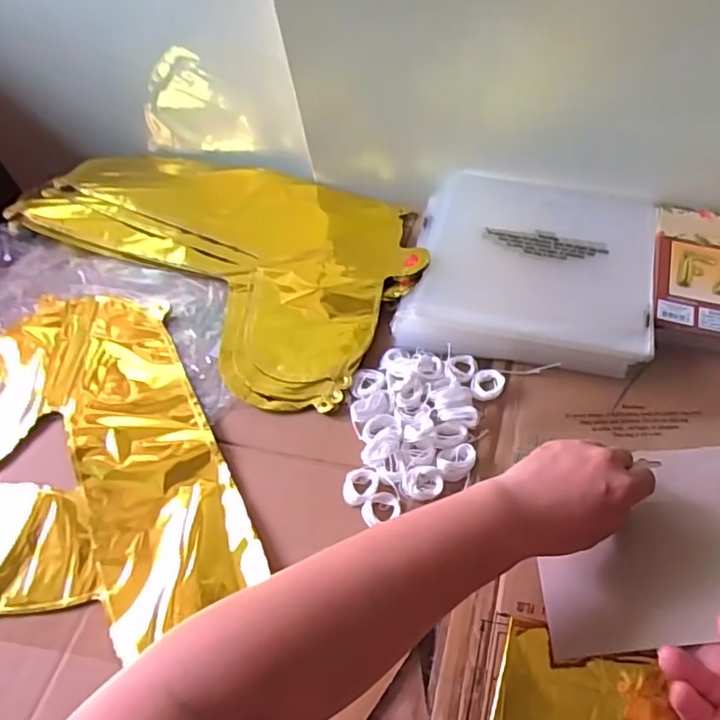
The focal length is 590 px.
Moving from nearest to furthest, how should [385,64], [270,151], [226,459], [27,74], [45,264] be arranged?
1. [226,459]
2. [385,64]
3. [45,264]
4. [270,151]
5. [27,74]

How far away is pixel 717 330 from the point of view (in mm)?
474

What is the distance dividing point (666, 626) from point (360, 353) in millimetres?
326

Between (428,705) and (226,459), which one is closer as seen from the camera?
(428,705)

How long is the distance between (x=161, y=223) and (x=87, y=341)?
161mm

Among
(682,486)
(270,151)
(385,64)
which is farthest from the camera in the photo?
(270,151)

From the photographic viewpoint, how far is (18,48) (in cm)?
100.9

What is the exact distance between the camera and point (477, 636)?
0.370m

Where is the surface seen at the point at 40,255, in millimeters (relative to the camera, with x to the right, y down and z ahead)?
(-309, -93, 694)

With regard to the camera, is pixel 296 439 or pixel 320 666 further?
pixel 296 439

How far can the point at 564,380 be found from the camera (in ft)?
1.613

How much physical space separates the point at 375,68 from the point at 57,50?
0.652 meters

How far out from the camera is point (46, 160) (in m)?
1.068

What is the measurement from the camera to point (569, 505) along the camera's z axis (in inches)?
13.09

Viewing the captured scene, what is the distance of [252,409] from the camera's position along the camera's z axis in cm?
52.2

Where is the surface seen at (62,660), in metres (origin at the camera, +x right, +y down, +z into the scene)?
(-0.196, 0.204, 0.408)

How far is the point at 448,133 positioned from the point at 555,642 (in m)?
0.500

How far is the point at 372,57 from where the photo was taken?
598mm

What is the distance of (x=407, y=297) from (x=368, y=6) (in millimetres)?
242

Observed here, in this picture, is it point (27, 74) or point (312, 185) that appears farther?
point (27, 74)

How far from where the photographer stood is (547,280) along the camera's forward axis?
0.539m

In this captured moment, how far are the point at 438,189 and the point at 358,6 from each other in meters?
0.164

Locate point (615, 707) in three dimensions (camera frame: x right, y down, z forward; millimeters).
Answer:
(159, 218, 317)
